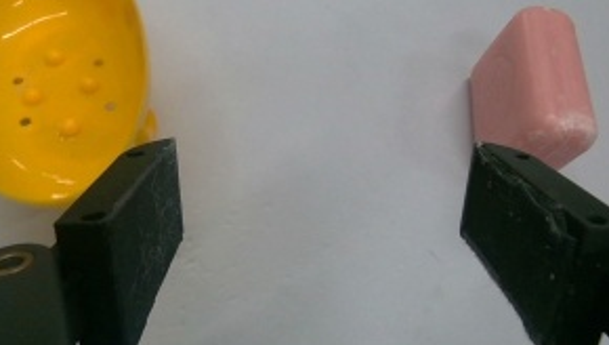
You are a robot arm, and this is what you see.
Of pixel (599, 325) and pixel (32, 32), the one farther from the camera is pixel (32, 32).
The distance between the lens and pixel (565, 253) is 0.076 m.
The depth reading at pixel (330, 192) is 0.208 m.
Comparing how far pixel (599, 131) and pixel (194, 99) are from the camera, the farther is pixel (599, 131).
